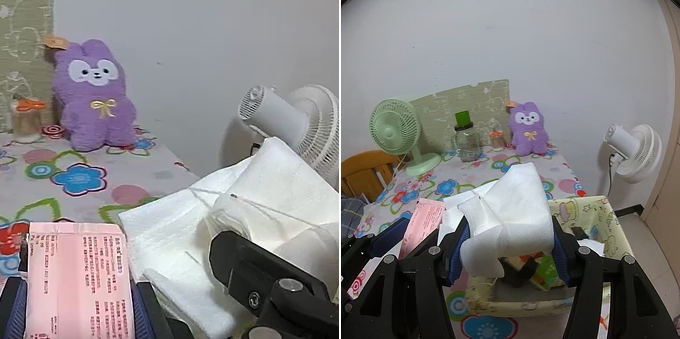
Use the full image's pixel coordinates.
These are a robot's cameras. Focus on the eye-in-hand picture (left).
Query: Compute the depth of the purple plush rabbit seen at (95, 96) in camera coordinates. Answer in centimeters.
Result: 56.9 cm
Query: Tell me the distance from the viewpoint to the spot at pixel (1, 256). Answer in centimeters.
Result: 32.8 cm
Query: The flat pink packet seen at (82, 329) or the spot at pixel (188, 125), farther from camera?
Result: the spot at pixel (188, 125)
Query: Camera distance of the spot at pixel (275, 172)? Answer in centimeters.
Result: 14.2 cm
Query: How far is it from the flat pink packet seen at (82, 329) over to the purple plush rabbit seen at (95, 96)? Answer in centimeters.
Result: 50.9 cm
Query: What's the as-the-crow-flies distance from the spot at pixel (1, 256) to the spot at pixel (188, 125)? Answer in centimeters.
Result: 60.6 cm
